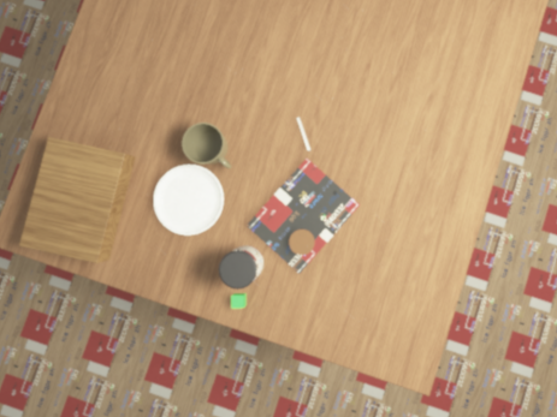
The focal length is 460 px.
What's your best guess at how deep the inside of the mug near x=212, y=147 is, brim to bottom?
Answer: 6.6 centimetres
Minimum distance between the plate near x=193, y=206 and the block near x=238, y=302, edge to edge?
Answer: 14.8 centimetres
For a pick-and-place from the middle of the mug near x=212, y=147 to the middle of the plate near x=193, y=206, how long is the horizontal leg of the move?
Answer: 12.3 centimetres
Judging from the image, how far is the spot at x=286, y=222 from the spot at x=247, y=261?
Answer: 14.0 centimetres
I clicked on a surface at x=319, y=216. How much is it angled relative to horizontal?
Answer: 0°
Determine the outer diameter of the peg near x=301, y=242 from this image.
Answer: 5.3 centimetres
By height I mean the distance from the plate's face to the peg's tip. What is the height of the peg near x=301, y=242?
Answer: 1.6 centimetres
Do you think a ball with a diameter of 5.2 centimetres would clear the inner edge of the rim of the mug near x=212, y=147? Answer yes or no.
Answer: yes
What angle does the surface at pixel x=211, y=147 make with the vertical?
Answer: 90°
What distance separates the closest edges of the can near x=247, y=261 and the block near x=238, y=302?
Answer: 2.7 centimetres
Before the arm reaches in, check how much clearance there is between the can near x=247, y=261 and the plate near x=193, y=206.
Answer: 7.2 centimetres
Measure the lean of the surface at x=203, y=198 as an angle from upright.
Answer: 90°
